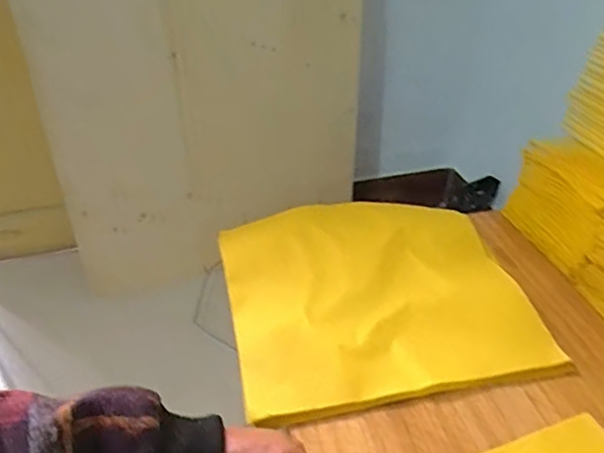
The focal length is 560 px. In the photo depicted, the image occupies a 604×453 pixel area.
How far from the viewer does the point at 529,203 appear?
0.664 metres

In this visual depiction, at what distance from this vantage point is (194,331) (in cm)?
118.2

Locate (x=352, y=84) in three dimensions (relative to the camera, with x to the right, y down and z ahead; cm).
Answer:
(10.3, -28.7, 114.1)

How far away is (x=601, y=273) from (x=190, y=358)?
828mm

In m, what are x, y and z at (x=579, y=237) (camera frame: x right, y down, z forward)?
(0.295, 0.012, 0.600)

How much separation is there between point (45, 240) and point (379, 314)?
3.134 feet

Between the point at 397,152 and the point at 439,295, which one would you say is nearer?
the point at 439,295

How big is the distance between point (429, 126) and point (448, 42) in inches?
8.55

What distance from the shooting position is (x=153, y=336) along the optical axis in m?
1.184

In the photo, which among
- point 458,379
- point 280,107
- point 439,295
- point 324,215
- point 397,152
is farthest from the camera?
point 397,152

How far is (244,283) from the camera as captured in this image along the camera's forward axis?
1.924 feet

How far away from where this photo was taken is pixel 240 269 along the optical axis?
601 mm

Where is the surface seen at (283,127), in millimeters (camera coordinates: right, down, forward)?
(-37, -199, 1136)

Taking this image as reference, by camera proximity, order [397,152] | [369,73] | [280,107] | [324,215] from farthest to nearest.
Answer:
[397,152] > [369,73] > [280,107] > [324,215]

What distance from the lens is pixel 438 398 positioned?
497mm

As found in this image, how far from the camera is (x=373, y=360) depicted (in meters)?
0.524

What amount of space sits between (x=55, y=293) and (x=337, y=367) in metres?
0.870

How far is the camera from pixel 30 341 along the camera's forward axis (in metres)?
1.159

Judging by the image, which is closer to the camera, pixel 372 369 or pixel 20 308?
pixel 372 369

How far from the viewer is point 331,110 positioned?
1.152m

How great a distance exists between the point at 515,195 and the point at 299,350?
34.6cm

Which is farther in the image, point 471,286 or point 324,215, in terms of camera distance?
point 324,215
